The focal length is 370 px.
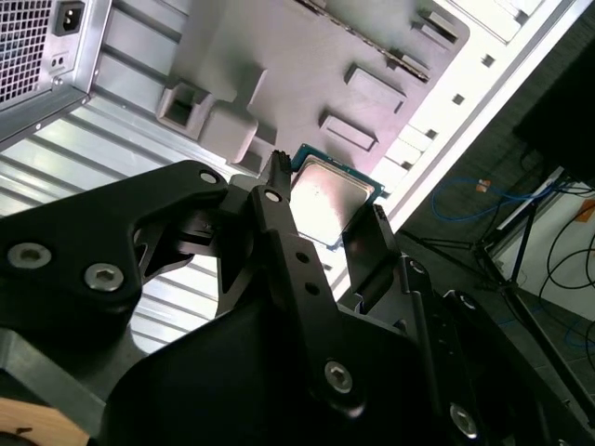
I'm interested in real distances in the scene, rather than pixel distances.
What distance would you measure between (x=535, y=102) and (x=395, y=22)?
112.3 centimetres

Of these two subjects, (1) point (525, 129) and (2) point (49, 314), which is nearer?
(2) point (49, 314)

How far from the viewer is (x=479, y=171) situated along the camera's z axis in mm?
1312

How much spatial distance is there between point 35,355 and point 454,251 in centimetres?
156.3

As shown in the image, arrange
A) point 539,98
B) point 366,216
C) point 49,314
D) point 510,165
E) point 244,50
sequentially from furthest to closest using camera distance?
point 510,165, point 539,98, point 244,50, point 366,216, point 49,314

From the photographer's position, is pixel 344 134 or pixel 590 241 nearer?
pixel 344 134

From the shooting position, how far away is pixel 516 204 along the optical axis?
1.373 meters

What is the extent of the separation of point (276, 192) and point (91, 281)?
0.212ft

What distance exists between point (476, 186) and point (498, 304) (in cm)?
67.9

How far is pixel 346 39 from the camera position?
1.033 feet

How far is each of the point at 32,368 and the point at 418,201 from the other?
397mm

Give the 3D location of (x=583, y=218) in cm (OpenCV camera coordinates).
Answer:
(100.0, -0.7, 126.9)

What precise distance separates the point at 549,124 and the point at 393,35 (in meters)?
1.074

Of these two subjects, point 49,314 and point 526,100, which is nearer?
point 49,314

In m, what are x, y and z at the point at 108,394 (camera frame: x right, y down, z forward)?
(-0.030, 0.028, 0.059)

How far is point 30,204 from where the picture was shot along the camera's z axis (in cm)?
41.3

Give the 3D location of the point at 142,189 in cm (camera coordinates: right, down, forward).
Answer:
(-3.8, -0.8, 9.1)

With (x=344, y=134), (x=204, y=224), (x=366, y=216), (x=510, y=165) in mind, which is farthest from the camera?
(x=510, y=165)

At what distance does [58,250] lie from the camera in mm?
65

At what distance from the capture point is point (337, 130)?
0.351 meters

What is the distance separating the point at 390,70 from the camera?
0.328 metres

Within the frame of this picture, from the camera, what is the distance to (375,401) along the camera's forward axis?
70 millimetres

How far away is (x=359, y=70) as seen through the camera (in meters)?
0.318
